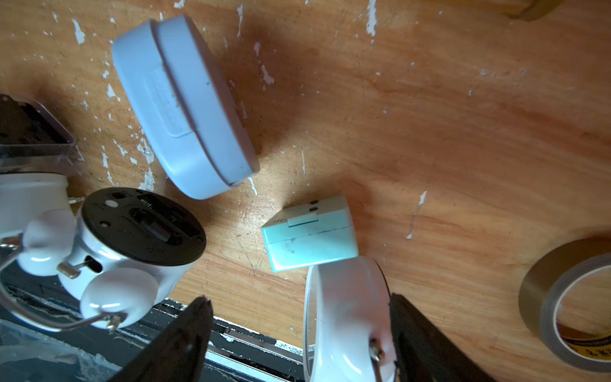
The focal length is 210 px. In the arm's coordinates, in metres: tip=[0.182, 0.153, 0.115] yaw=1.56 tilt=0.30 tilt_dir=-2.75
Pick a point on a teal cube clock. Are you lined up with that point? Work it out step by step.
Teal cube clock: pixel (308, 234)
Where the gripper would land: (308, 255)
Offset right in the picture ≈ 0.000 m
Offset up in the picture ≈ 0.013 m
Picture right, in the arm's axes = (cos(yaw), sin(yaw)) = (cos(1.56), sin(1.56)) = (0.011, 1.000)
Picture up, in the arm's axes = (-sin(yaw), cos(yaw)) = (-1.000, 0.011)
Move = offset right × picture right + offset up × picture up = 0.000 × (0.011, 1.000) + 0.013 × (-1.000, 0.011) = (-0.013, 0.000) m
New position = tip + move = (0.182, 0.153) + (-0.013, 0.000) = (0.169, 0.153) m
Length of the move = √((-0.013)² + 0.000²) = 0.013 m
Lined up (within 0.02 m)? 0.013 < 0.02, so yes
